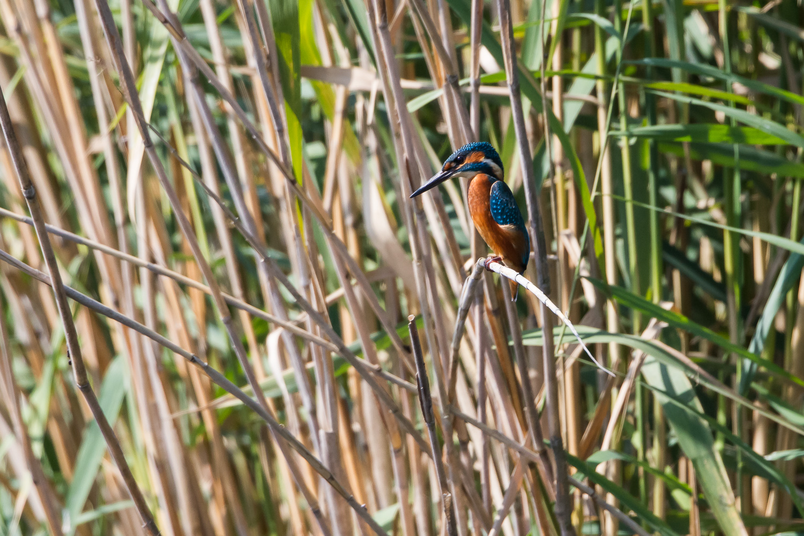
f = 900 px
1. what is distance of the kingfisher to the camera
(Unit: centimetres) Return JSON.
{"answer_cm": 67.4}
2. Find the real distance, not the image one, between the kingfisher at 489,204 and pixel 489,170. (Unit: centimetres) Return JSON.
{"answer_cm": 2.6}
3. Now find how far pixel 278,2 is from pixel 632,157. (Unit: centimetres) Return JSON.
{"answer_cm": 39.4}
4. What depth would a depth sensor at the camera report for pixel 278,2 in centimetres? Return JSON.
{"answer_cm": 69.0}
5. Determine whether pixel 489,170 is positioned at a distance of less than 30cm from the camera. Return JSON.
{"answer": false}
6. Which object, pixel 516,242 or pixel 632,157, has more distance to the camera? Return JSON.
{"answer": "pixel 632,157"}
